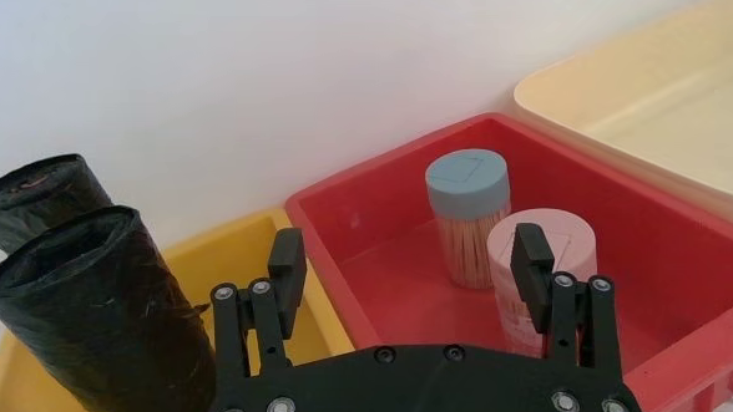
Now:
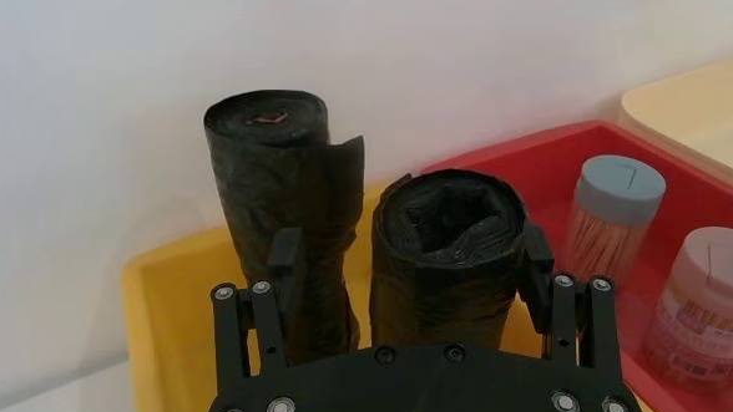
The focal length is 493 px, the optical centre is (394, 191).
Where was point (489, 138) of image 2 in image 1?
[364, 154]
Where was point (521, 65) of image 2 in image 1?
[375, 77]
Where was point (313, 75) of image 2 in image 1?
[137, 132]
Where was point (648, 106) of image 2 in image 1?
[558, 87]
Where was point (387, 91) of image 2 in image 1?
[221, 131]
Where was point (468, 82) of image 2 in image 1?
[314, 106]
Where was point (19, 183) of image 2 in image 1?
out of view
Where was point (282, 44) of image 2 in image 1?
[94, 111]
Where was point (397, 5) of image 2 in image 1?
[200, 54]
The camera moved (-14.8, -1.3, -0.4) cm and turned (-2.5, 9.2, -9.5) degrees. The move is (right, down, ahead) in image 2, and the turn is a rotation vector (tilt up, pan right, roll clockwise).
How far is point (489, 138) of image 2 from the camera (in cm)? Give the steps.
Match in image 1: (364, 154)
Lens distortion: small
Without the rotation = (364, 154) rotated by (2.5, -9.2, 9.5) degrees = (292, 120)
Parallax in x = 292 - 489 = -197 px
Pixels from centre = 292 - 394 = -102 px
Depth = (focal length * move right - pixels from centre * move ahead) / parallax = (493 * (-14.8) - (-102) * (-0.4)) / (-197) = (-7296.4 - 40.8) / (-197) = -7337.2 / (-197) = 37.2 cm
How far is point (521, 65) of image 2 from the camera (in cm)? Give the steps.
Match in image 1: (375, 77)
Lens distortion: small
Without the rotation = (375, 77) rotated by (2.5, -9.2, 9.5) degrees = (316, 44)
Parallax in x = 316 - 521 = -205 px
Pixels from centre = 316 - 394 = -78 px
Depth = (focal length * move right - pixels from centre * move ahead) / parallax = (493 * (-14.8) - (-78) * (-0.4)) / (-205) = (-7296.4 - 31.2) / (-205) = -7327.6 / (-205) = 35.7 cm
